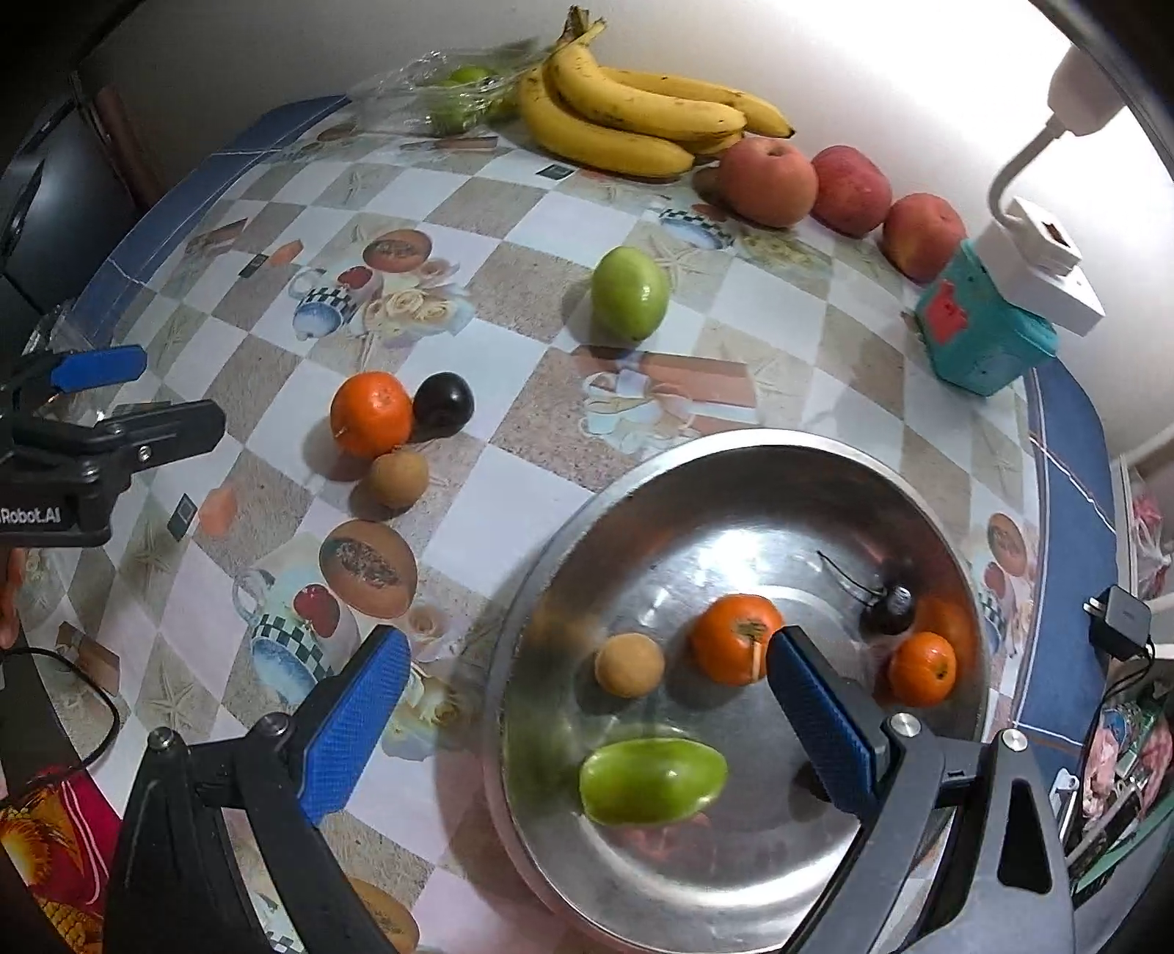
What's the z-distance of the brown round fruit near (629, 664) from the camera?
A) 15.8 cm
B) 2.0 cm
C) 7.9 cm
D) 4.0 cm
A
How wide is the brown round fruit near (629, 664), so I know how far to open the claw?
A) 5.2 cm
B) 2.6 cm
B
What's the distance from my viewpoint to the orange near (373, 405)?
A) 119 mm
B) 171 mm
B
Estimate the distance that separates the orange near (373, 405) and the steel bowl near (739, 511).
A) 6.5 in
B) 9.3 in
A
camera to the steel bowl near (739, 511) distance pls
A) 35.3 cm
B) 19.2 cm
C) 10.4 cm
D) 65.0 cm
B
